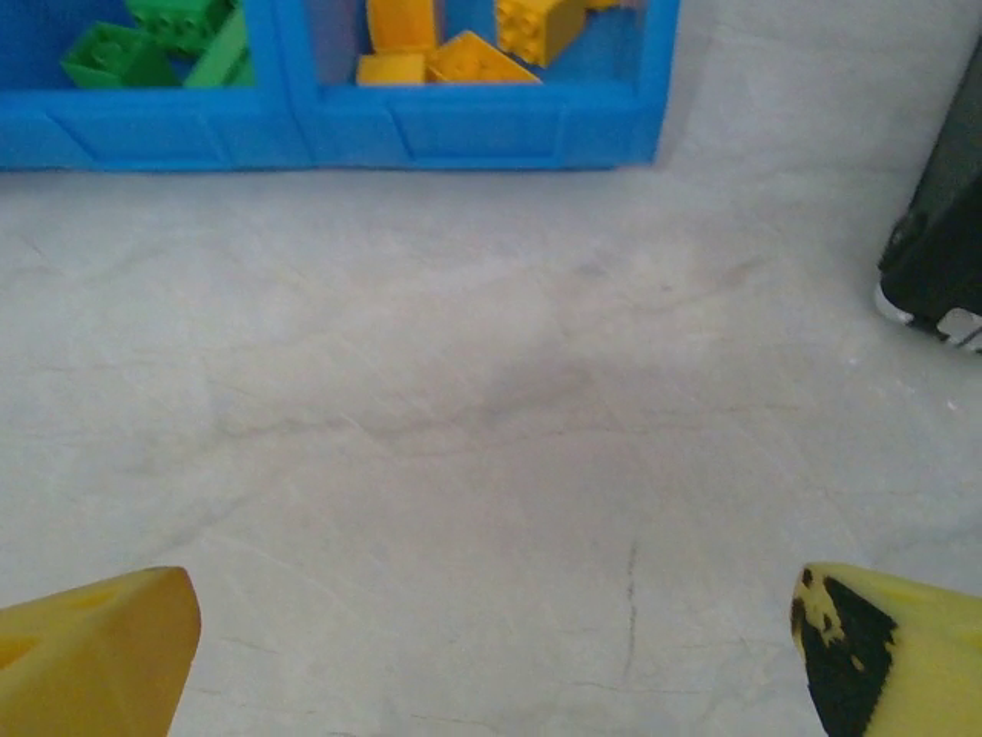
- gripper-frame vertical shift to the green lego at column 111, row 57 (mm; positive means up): +81
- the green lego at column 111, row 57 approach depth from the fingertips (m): 0.26
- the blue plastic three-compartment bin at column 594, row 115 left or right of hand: right
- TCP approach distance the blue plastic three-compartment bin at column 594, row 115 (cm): 19
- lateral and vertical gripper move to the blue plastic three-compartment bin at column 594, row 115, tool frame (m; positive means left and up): -0.04, +0.06
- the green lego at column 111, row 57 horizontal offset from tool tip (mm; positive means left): +186
